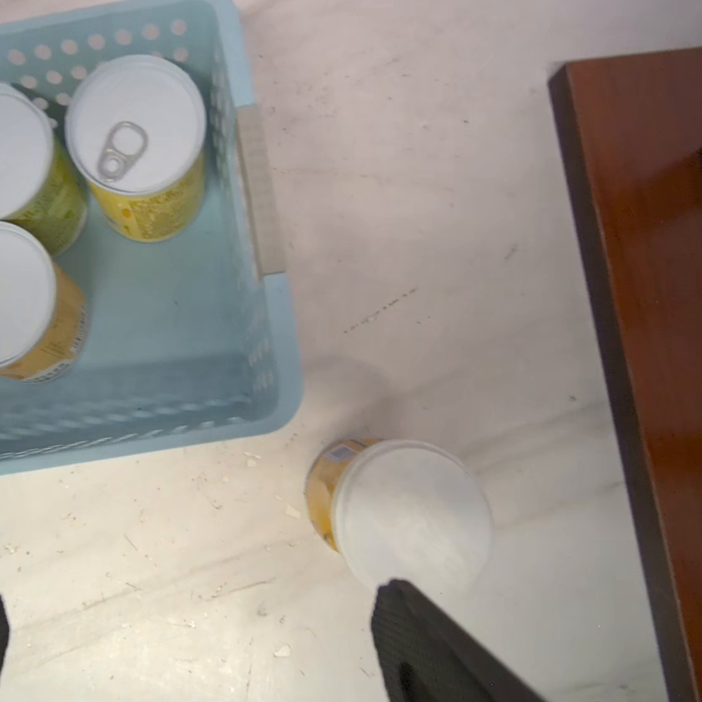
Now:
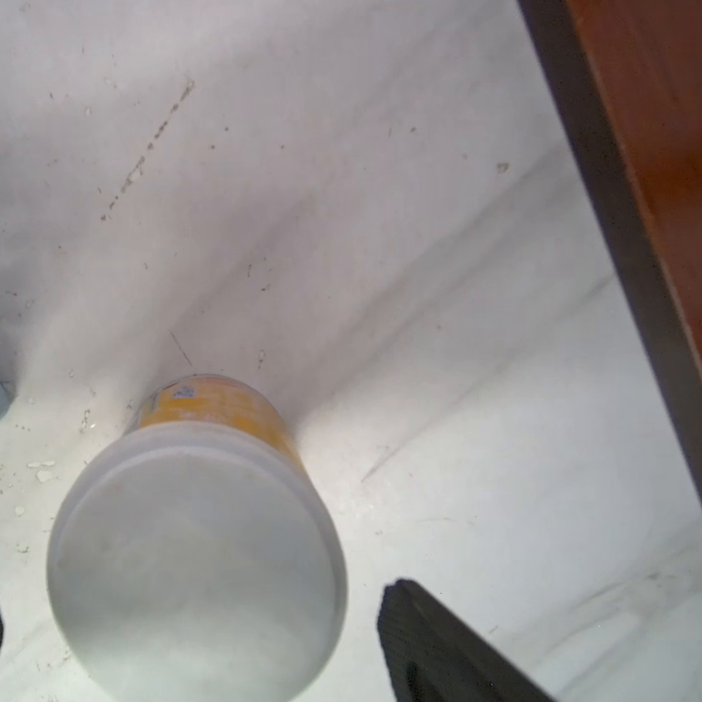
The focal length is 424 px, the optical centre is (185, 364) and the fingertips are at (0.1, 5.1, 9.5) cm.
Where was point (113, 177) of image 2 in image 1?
[358, 314]
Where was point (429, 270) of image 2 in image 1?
[521, 436]
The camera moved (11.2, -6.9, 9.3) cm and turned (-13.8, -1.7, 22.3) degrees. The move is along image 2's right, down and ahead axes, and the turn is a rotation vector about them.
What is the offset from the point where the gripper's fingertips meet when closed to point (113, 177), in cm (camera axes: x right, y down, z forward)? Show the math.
Match in image 1: (358, 314)
Lens distortion: small
Corrected for the turn = (358, 314) rotated by (13.8, 1.7, -22.3) degrees = (331, 134)
Disparity in x = 331 - 113 = 218 px
Pixels from centre = 331 - 185 = 146 px
Depth = (focal length * move right - pixels from centre * move ahead) / disparity = (424 * 11.2 - 146 * 9.3) / 218 = (4748.8 - 1357.8) / 218 = 3391 / 218 = 15.6 cm
Right of the camera ≈ -2.6 cm
Down from the camera ≈ -6.4 cm
From the fingertips = (right, down, depth) - fingertips = (-2.6, -6.4, 15.6) - (0.1, 5.1, 9.5) = (-2.7, -11.5, 6.1) cm
Would closing now pinch that exact spot? no
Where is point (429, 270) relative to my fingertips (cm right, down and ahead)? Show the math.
Match in image 1: (521, 436)
Lens distortion: small
Corrected for the turn = (521, 436) rotated by (13.8, 1.7, -22.3) degrees = (533, 194)
Disparity in x = 533 - 429 = 104 px
Pixels from centre = 533 - 185 = 348 px
Depth = (focal length * move right - pixels from centre * move ahead) / disparity = (424 * 11.2 - 348 * 9.3) / 104 = (4748.8 - 3236.4) / 104 = 1512.4 / 104 = 14.5 cm
Right of the camera ≈ 8.4 cm
Down from the camera ≈ -3.0 cm
From the fingertips = (right, down, depth) - fingertips = (8.4, -3.0, 14.5) - (0.1, 5.1, 9.5) = (8.3, -8.1, 5.0) cm
Would closing now pinch that exact spot? no
